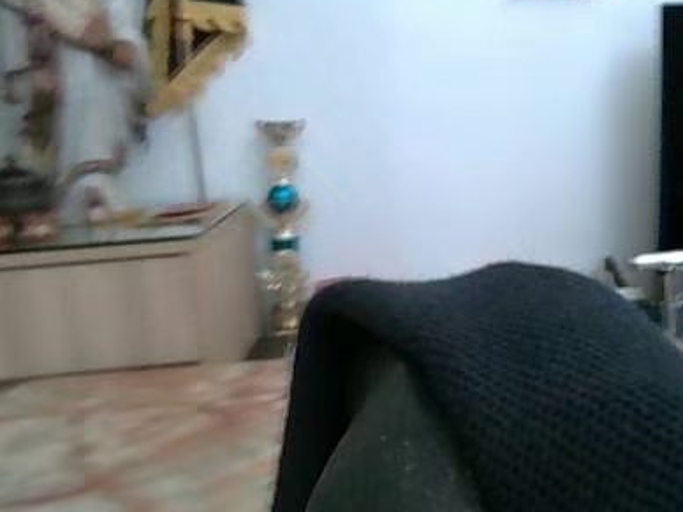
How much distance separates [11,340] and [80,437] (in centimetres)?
36.1

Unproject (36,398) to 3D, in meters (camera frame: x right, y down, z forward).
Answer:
(-0.335, 0.159, 0.829)

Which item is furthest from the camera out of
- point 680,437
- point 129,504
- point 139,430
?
point 139,430

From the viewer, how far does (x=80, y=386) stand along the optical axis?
842 mm

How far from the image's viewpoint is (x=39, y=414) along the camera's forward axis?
78.4cm

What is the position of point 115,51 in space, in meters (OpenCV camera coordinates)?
(-0.428, -0.391, 1.448)

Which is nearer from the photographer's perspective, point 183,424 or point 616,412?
point 616,412

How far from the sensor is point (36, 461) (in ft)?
2.102

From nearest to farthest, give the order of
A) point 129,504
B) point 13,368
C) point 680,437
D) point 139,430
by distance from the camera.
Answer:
point 680,437 < point 129,504 < point 139,430 < point 13,368

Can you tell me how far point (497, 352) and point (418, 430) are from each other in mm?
10

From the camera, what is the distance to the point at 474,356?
0.065 m

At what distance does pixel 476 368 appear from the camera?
63 millimetres

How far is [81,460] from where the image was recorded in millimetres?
637

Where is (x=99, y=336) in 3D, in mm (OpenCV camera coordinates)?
(-321, 110, 998)

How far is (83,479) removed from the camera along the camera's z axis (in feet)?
1.964

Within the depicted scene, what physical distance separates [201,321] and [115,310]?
0.372 feet

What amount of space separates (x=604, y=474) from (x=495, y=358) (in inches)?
0.59

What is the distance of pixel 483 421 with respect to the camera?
0.059 meters

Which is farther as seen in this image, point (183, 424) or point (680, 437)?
point (183, 424)

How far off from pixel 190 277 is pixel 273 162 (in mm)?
595

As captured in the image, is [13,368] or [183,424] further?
[13,368]

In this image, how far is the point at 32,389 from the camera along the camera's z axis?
2.761ft

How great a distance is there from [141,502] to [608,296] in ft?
1.773
